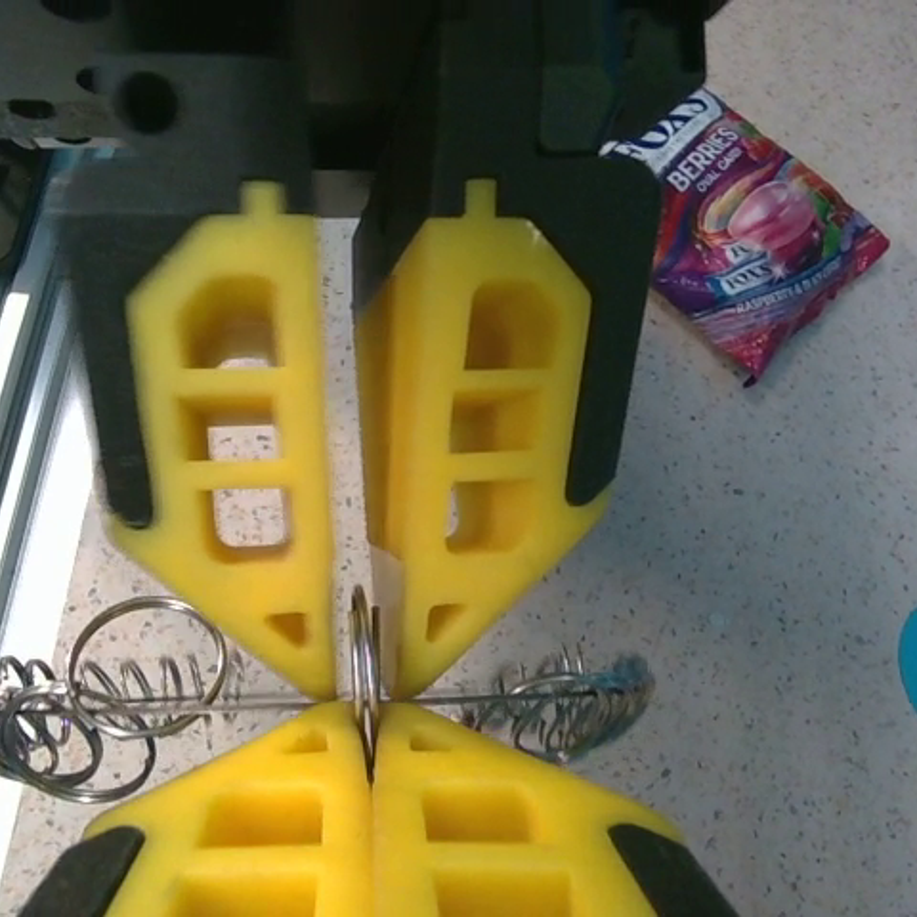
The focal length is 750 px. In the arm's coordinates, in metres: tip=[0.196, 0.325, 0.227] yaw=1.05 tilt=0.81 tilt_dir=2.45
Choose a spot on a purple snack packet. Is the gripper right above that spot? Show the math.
Purple snack packet: pixel (751, 237)
Spot straight below the gripper: (277, 736)
Error right in the picture: about 0.222 m
Error up in the picture: about 0.226 m
Picture right, in the arm's axes = (cos(yaw), sin(yaw)) = (cos(1.05), sin(1.05)) = (0.498, 0.867)
Picture up, in the arm's axes = (-sin(yaw), cos(yaw)) = (-0.867, 0.498)
Move = error right * picture right + error up * picture up = 0.222 * (0.498, 0.867) + 0.226 * (-0.867, 0.498) = (-0.085, 0.305) m
Target = tip + move = (0.196, 0.325) + (-0.085, 0.305) = (0.111, 0.630) m
Distance to move = sqrt((-0.085)^2 + 0.305^2) = 0.317 m
Lined up (within 0.02 m)? 0.317 >= 0.02, so no
